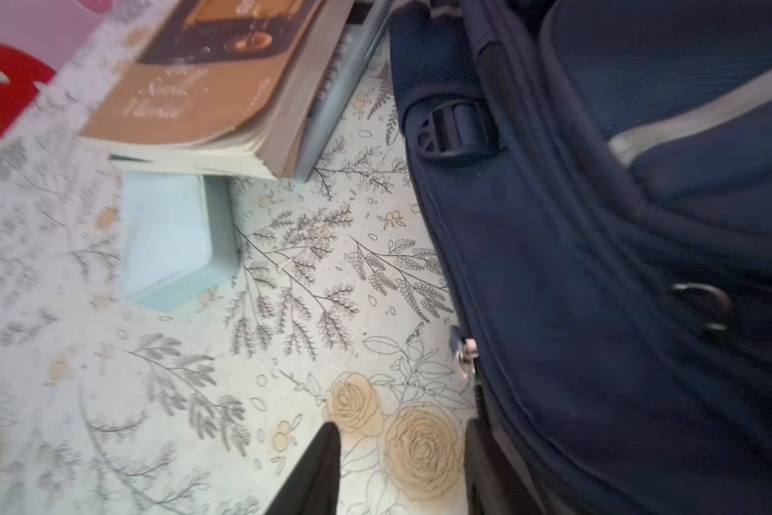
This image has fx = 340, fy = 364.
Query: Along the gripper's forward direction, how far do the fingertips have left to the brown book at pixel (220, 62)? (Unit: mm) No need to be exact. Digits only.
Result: 182
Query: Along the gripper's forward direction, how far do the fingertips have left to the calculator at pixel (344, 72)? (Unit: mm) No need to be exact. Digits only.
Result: 205
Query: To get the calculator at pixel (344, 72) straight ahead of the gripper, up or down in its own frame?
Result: up
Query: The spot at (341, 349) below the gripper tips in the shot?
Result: No.
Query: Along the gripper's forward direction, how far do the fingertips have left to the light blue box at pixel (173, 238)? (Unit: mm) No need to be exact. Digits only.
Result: 128
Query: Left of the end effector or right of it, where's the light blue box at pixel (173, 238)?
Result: left
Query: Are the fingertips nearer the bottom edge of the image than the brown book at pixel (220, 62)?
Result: Yes.
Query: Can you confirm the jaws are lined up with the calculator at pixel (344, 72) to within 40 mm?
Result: No.
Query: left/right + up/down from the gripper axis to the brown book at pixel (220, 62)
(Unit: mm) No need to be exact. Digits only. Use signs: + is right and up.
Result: -114, 91
